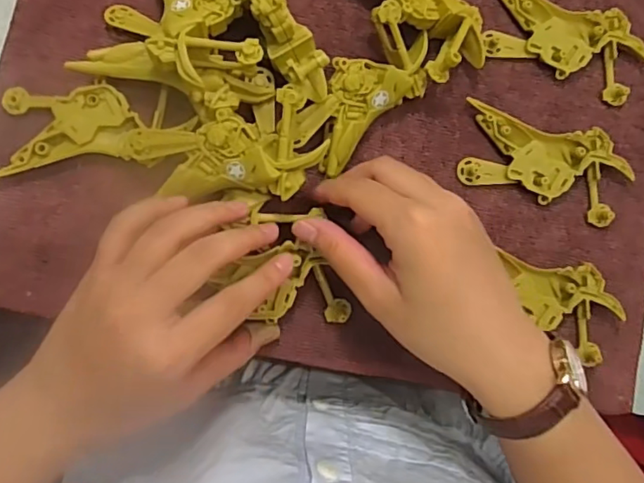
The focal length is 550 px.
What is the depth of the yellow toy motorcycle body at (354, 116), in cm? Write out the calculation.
Endpoints: (335, 57), (334, 176)
Actual size ≈ 6.7 cm
Apparent size = √((335 − 334)² + (176 − 57)²) = 119 px
Depth = focal length × actual size / apparent size = 550 × 6.7 / 119 = 31.0 cm
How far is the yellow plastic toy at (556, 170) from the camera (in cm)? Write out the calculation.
Endpoints: (478, 124), (635, 175)
Actual size ≈ 9.8 cm
Apparent size = √((635 − 478)² + (175 − 124)²) = 165 px
Depth = focal length × actual size / apparent size = 550 × 9.8 / 165 = 32.7 cm
